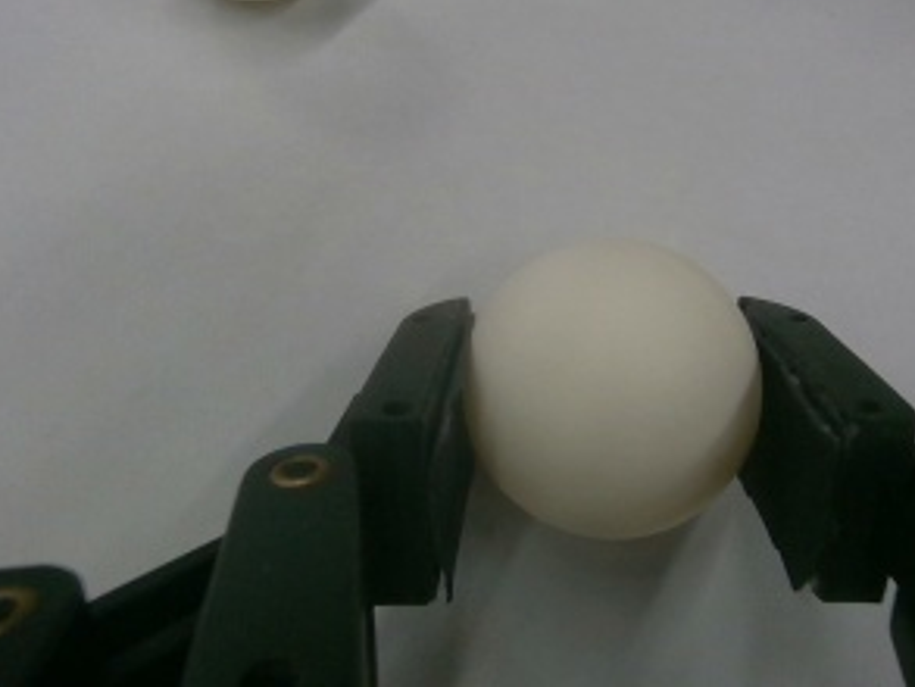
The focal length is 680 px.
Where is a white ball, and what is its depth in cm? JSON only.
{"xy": [613, 395], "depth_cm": 7.0}
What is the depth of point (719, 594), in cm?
10.2
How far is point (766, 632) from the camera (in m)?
0.100
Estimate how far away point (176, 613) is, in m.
0.063
